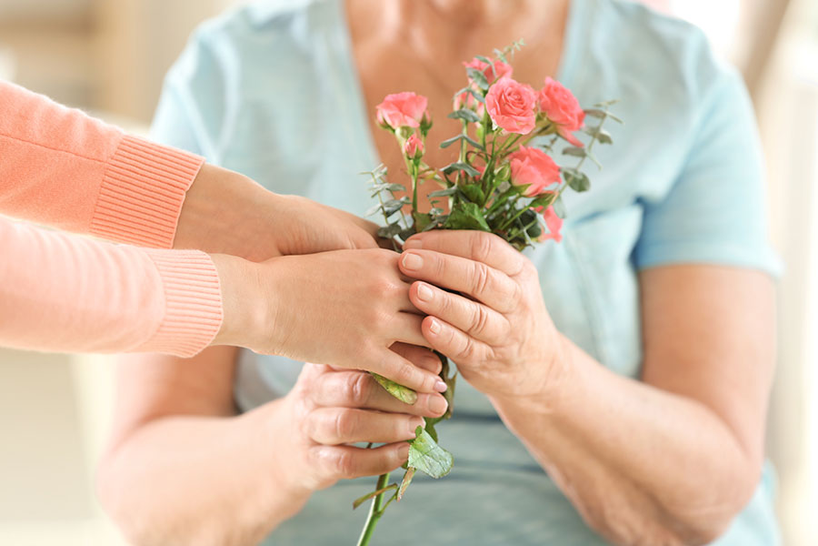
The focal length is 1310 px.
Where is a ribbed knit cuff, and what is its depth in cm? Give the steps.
Position in the image: (144, 193)
Edge pixels: (115, 240), (170, 147)
Span in the image = √((170 − 115)² + (240 − 147)²) = 108 px
True span ≈ 7.5 cm
Distance from the camera = focal length × true span ÷ span in the image = 1310 × 7.5 ÷ 108 = 91.0 cm
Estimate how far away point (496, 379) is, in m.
0.987
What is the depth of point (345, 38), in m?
1.270
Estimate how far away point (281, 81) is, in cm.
126.3
